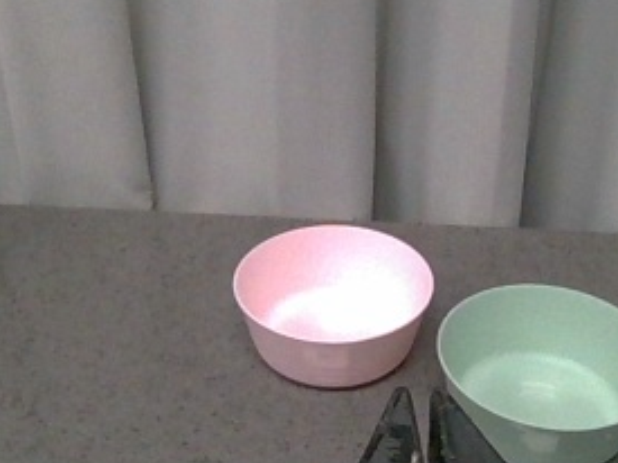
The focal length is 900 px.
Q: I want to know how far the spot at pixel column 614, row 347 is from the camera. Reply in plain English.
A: The image puts the spot at pixel column 614, row 347 at a depth of 0.511 meters.
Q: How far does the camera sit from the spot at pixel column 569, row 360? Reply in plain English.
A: From the lens, the spot at pixel column 569, row 360 is about 0.532 meters away.
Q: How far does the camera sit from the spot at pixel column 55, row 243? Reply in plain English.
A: The distance from the camera to the spot at pixel column 55, row 243 is 0.670 meters.
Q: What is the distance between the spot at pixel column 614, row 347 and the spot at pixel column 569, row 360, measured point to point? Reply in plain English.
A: The Euclidean distance from the spot at pixel column 614, row 347 to the spot at pixel column 569, row 360 measures 0.031 meters.
